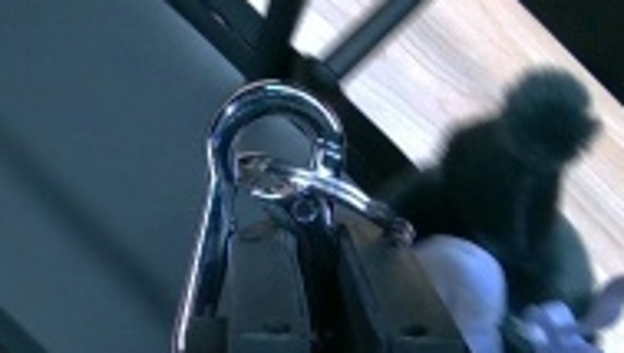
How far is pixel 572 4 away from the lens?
120mm

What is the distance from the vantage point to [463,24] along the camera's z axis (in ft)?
1.06

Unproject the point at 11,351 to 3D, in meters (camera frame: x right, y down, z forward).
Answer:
(-0.113, 0.065, 0.255)

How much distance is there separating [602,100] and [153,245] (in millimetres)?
204

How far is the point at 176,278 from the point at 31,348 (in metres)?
0.06

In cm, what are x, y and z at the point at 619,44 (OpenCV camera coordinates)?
(4.8, -2.0, 11.9)

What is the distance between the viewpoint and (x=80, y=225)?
269mm

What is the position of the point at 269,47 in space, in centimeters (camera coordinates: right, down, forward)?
(-1.6, -4.5, 26.1)

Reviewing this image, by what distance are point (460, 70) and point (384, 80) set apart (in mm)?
34

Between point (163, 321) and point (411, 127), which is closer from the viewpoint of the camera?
point (163, 321)

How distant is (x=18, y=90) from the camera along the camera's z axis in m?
0.27

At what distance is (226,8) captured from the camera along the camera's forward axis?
293 mm

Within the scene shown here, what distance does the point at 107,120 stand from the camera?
278 millimetres

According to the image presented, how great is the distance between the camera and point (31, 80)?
276 mm

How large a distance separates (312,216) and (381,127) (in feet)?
0.60

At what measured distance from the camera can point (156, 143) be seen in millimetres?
280

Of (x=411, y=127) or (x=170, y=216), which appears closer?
(x=170, y=216)

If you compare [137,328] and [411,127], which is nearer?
[137,328]

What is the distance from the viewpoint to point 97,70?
0.28m

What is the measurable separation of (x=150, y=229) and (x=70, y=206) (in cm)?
3.2
